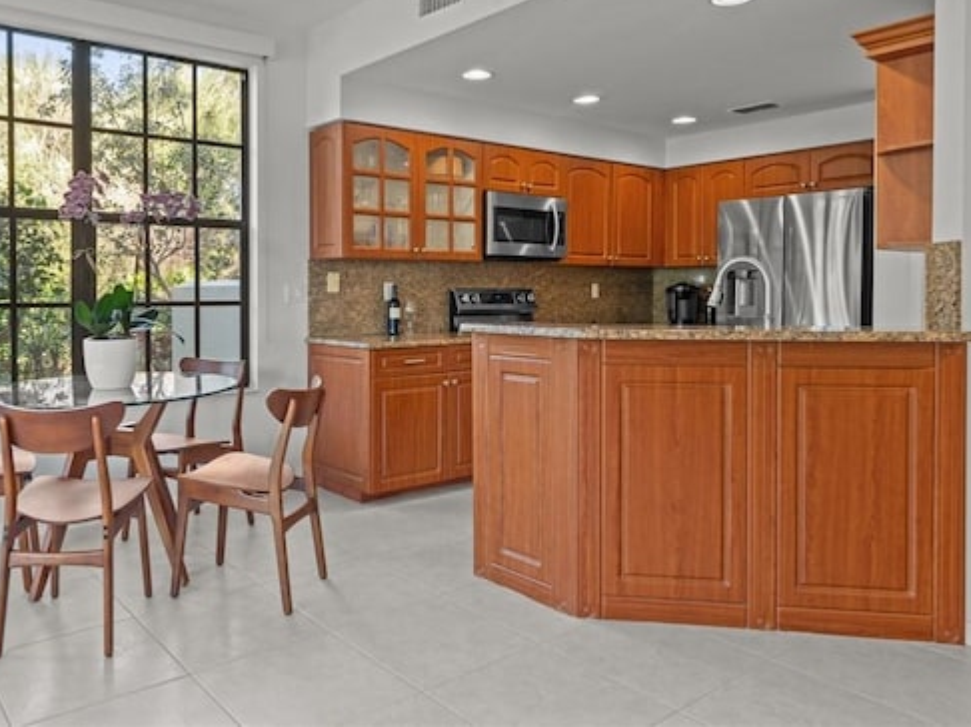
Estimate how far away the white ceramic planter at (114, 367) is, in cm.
315.0
